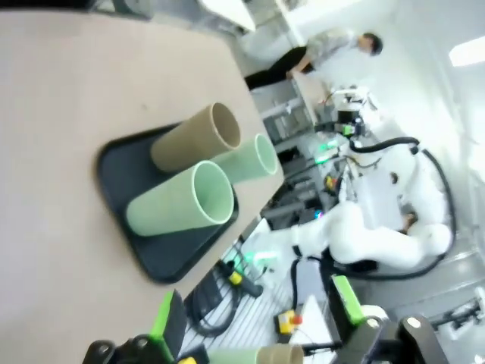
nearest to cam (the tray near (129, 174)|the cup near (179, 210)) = The cup.
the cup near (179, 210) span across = 7 centimetres.
